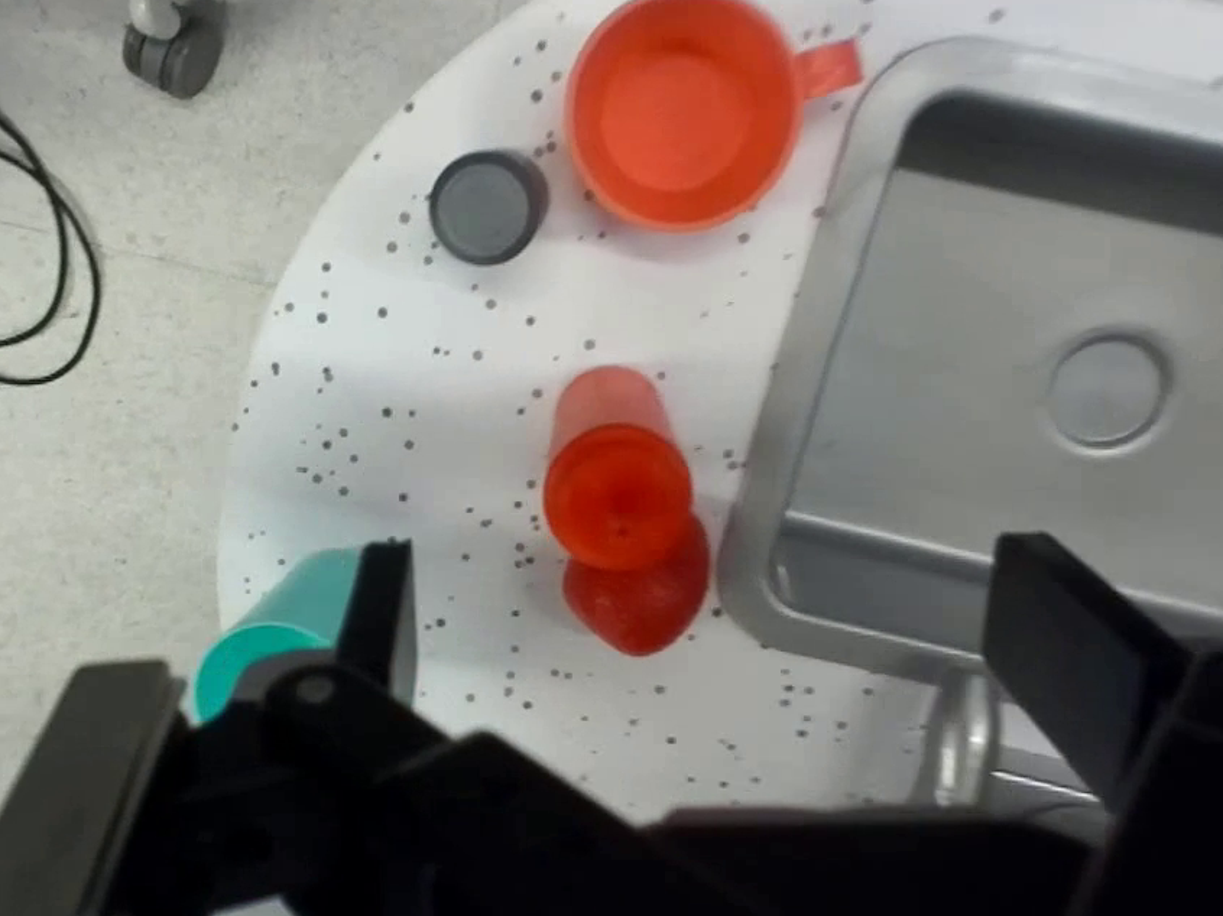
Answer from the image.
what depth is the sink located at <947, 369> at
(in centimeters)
37.1cm.

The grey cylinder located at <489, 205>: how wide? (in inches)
1.2in.

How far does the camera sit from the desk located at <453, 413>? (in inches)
13.0in.

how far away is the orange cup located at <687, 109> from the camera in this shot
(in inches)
11.6in.

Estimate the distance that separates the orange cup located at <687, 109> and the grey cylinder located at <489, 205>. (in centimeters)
7.4cm.

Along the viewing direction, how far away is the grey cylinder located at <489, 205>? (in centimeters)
26.0cm.

